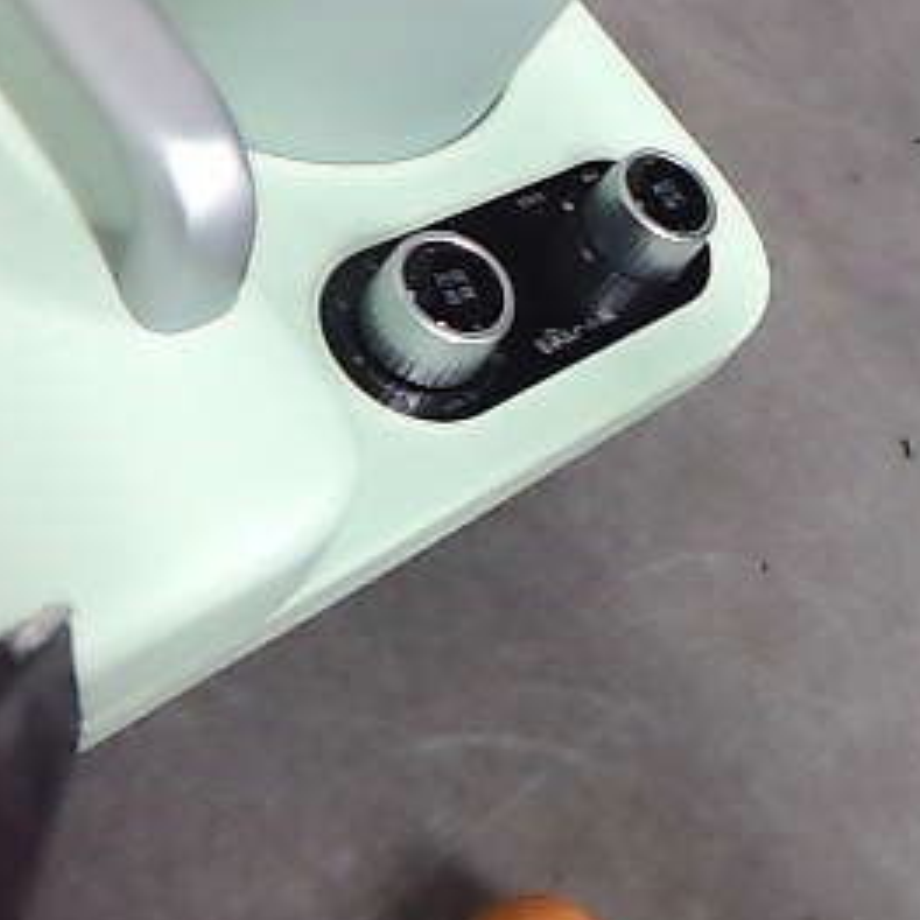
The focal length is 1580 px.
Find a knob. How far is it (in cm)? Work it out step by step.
Location: (439, 299)
Endpoints: (388, 372), (481, 249)
Span in pixels = sqrt((481 - 388)^2 + (372 - 249)^2) = 154 px
True span: about 3.8 cm
Depth = focal length * true span / span in pixels = 1580 * 3.8 / 154 = 39.0 cm
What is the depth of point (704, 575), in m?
0.46
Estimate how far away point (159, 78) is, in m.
0.29
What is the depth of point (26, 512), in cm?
27.5
